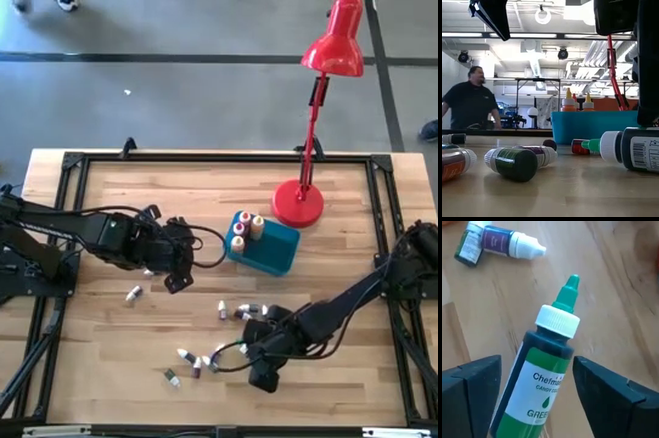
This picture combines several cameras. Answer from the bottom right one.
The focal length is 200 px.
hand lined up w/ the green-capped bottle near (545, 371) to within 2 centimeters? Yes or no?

yes

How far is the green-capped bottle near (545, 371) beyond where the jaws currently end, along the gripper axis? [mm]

approx. 6 millimeters

